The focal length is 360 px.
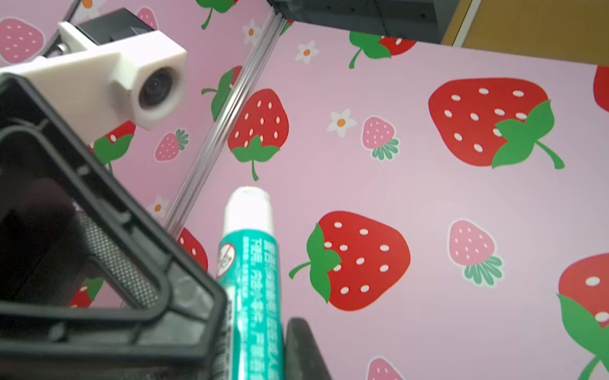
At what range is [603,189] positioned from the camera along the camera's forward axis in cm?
56.0

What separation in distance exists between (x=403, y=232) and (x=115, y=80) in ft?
1.877

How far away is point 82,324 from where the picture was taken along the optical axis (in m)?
0.078

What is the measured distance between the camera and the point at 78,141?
0.093 meters

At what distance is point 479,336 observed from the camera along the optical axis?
1.872 feet

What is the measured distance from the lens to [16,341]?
0.070 metres

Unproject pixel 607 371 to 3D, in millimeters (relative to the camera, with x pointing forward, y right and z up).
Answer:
(517, 349, -194)

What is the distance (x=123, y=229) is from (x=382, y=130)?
650mm

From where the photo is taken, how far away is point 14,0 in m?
0.417

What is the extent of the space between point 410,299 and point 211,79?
0.557 m

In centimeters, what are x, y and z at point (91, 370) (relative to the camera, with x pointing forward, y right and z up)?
(7.7, -4.8, -3.7)

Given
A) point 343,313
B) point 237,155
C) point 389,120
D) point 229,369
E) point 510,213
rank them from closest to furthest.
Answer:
point 229,369, point 510,213, point 343,313, point 389,120, point 237,155

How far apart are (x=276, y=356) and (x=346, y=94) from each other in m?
0.707

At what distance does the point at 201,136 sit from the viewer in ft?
2.648

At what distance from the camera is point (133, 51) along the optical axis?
0.130 m

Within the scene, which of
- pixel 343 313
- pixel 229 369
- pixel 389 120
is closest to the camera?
pixel 229 369

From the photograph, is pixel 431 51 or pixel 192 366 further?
pixel 431 51

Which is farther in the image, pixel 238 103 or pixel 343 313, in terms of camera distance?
pixel 238 103

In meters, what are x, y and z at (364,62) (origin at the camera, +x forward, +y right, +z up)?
(0.755, 0.122, 0.252)

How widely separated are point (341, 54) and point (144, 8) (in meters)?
0.423

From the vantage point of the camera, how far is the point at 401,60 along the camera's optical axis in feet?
2.377

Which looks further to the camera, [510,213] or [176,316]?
[510,213]

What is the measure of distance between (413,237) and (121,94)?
567 millimetres
